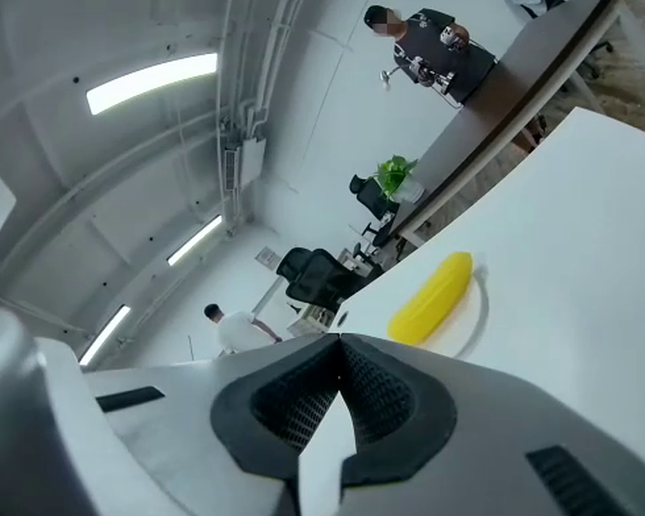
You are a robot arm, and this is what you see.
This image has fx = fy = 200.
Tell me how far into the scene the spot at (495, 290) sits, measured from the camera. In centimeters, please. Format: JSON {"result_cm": 19.2}
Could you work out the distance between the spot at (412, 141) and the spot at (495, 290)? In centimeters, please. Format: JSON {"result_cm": 254.5}
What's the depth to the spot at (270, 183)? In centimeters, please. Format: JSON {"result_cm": 405.3}
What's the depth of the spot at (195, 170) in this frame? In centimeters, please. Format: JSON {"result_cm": 293.9}
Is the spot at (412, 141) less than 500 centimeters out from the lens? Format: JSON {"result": true}
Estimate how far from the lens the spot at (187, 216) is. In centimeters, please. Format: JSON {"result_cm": 352.9}
